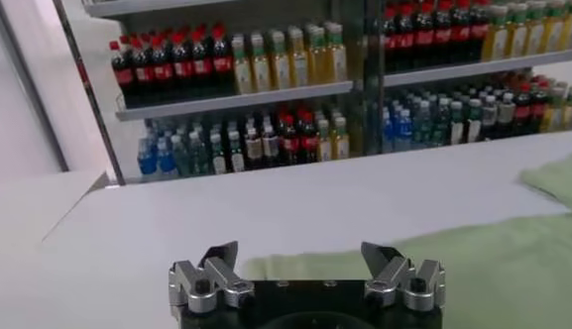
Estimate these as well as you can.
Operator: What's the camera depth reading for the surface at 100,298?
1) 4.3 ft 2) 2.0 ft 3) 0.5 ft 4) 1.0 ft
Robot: 4) 1.0 ft
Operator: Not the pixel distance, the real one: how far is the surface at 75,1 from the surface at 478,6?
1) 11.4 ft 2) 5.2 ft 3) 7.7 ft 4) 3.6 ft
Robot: 2) 5.2 ft
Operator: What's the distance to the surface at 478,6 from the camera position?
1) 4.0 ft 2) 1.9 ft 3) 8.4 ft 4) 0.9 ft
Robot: 1) 4.0 ft
